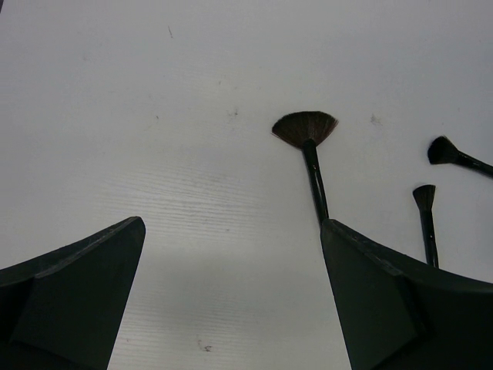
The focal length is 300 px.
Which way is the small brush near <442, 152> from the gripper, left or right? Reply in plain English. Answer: With respect to the fingers, the small brush near <442, 152> is located on the right.
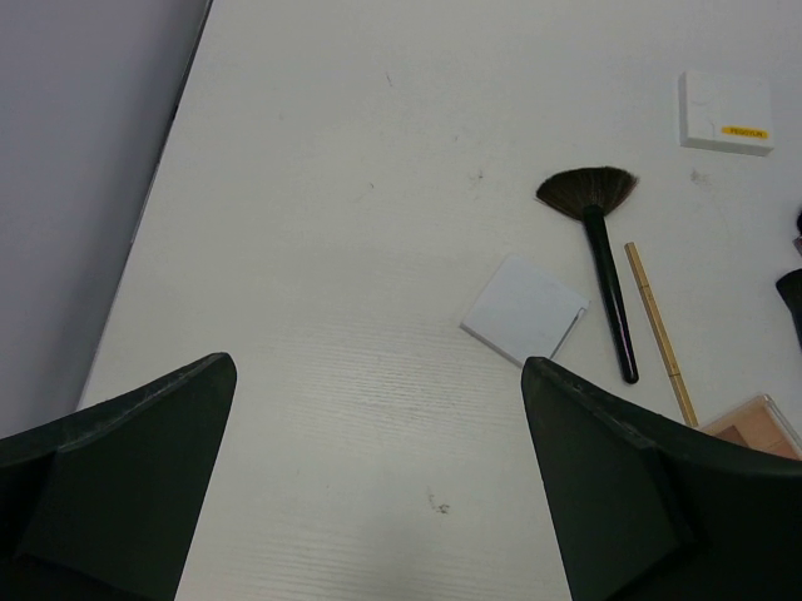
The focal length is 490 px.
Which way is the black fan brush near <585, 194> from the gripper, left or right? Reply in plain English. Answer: With respect to the fingers, the black fan brush near <585, 194> is located on the right.
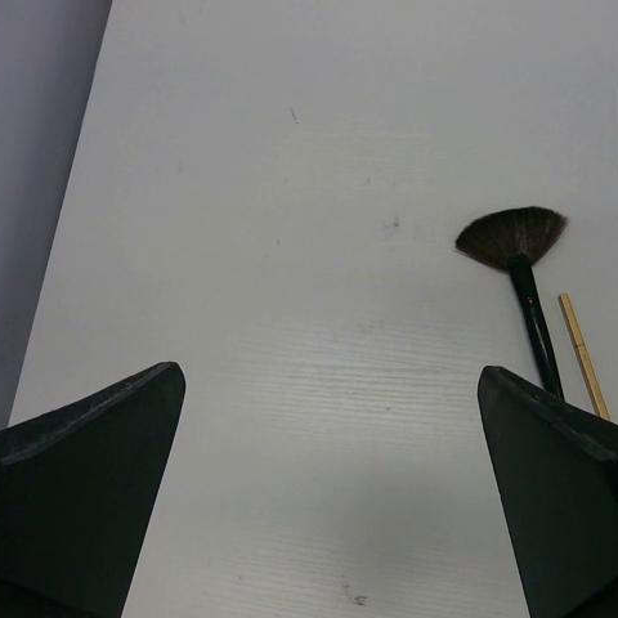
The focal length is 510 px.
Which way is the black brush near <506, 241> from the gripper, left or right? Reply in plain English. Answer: With respect to the fingers, the black brush near <506, 241> is located on the right.
